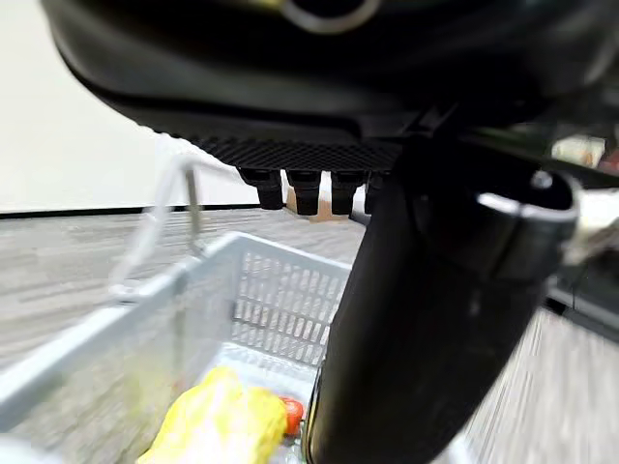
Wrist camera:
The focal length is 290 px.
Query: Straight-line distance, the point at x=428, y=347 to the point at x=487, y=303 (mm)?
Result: 17 millimeters.
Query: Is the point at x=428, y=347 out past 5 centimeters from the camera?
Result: Yes.
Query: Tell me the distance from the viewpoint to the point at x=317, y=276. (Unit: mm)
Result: 438 millimeters.
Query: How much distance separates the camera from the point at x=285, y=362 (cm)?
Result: 47.6 centimeters.
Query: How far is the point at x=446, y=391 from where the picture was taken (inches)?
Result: 2.9 inches.
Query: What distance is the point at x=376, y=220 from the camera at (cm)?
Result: 7.3 centimeters.
